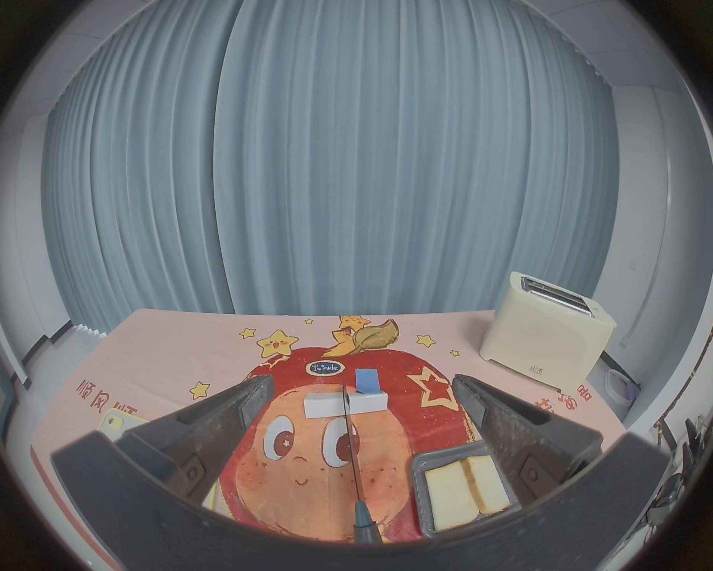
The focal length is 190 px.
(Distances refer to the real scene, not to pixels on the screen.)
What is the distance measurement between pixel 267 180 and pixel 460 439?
1.03 m

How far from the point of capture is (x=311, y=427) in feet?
0.73

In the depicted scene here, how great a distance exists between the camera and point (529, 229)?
0.94m

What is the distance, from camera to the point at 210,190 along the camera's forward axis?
28.02 inches

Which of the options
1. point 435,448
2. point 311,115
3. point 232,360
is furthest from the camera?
point 311,115

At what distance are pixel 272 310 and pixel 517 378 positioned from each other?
3.439 ft

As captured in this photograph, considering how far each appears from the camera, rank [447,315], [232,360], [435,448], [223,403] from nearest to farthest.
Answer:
1. [223,403]
2. [435,448]
3. [232,360]
4. [447,315]

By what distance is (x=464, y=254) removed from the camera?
975 millimetres

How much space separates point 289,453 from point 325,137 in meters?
0.97

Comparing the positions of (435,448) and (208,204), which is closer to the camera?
(435,448)

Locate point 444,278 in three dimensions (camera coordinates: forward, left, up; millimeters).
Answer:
(1037, -495, 42)

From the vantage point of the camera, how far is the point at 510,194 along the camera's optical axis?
84.8 cm

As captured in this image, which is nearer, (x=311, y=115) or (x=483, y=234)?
(x=311, y=115)

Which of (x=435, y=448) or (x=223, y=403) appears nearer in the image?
(x=223, y=403)

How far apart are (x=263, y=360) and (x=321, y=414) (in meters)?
0.16

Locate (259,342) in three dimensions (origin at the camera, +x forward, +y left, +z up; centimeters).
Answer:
(36.9, 19.9, -11.8)

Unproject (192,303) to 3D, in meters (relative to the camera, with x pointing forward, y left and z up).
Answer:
(0.955, 0.989, -0.105)

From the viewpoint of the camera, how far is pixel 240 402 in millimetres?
68

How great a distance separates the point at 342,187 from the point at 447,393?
815 mm

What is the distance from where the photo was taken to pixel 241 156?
0.70 m

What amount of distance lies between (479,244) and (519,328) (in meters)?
0.85

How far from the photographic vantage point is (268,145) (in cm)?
68.7

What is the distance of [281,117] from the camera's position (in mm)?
654
